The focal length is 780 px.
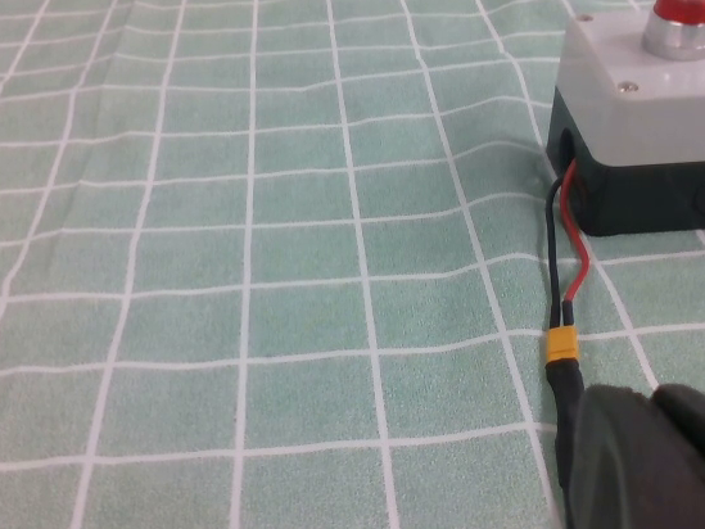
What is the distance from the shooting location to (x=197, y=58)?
1.584ft

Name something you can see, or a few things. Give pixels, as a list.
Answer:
- cable (554, 270)

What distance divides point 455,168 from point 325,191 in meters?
0.06

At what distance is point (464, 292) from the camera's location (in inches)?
11.98

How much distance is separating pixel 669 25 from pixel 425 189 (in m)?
0.12

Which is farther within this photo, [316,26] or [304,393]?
[316,26]

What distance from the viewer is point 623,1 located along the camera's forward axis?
47.9 centimetres

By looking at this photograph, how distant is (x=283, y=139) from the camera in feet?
1.33

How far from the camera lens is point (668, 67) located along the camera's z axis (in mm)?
292

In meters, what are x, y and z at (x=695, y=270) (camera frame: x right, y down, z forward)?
(0.130, 0.002, 0.298)

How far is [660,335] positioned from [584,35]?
0.12 meters

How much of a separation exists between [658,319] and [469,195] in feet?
0.33

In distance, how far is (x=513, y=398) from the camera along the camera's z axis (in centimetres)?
26.2

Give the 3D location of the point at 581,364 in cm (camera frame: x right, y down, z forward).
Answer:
(7.9, 3.4, 27.0)

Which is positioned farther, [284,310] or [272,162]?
[272,162]

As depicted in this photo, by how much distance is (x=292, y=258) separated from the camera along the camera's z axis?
0.33 m

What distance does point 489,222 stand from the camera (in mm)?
334

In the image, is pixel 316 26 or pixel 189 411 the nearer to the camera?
pixel 189 411
